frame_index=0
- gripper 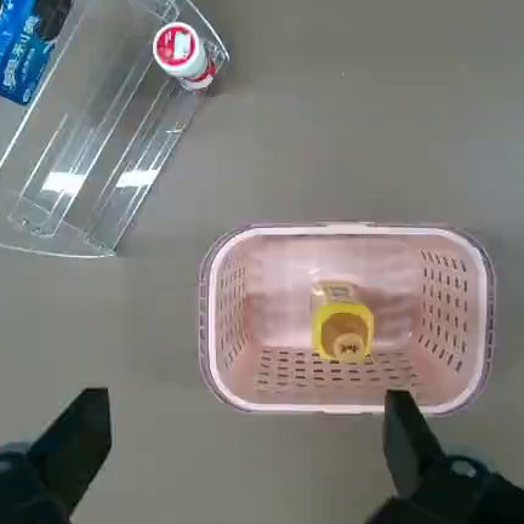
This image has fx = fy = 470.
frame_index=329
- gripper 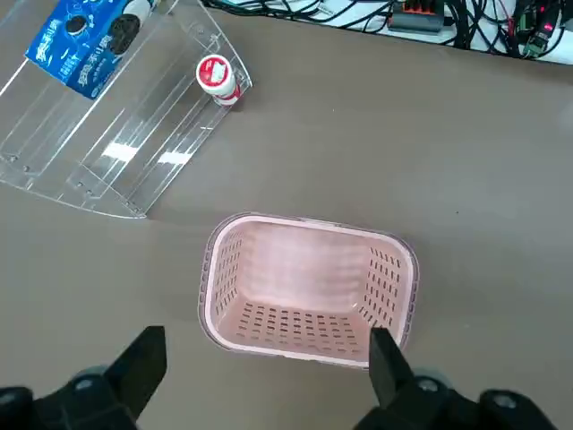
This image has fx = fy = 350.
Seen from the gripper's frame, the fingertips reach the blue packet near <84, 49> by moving 22 cm to the left, 21 cm up and 25 cm forward.
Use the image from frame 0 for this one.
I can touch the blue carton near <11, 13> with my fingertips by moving 22 cm to the left, 21 cm up and 26 cm forward.
